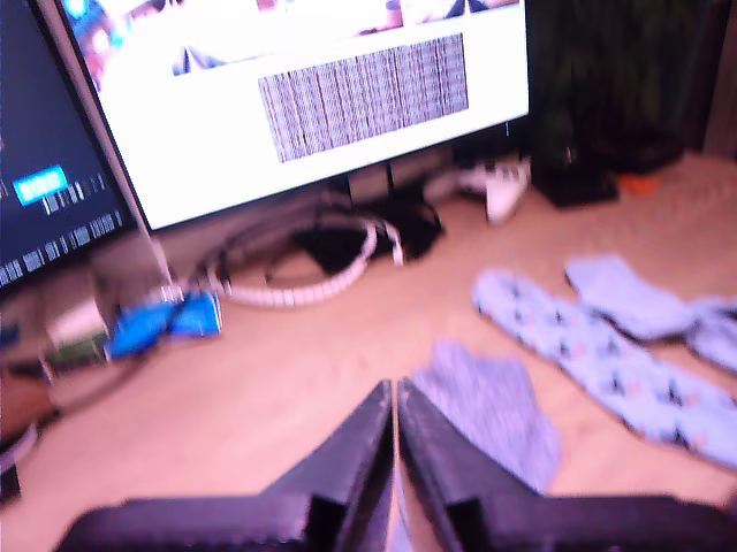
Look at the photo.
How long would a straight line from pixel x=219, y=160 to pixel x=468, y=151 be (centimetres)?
40.2
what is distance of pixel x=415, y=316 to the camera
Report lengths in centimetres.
56.3
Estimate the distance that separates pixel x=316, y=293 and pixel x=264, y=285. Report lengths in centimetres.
8.5
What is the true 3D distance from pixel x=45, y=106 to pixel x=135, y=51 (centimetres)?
9.6
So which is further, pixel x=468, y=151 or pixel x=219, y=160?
pixel x=468, y=151
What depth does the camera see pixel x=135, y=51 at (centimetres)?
49.4
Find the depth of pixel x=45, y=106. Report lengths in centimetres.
46.1
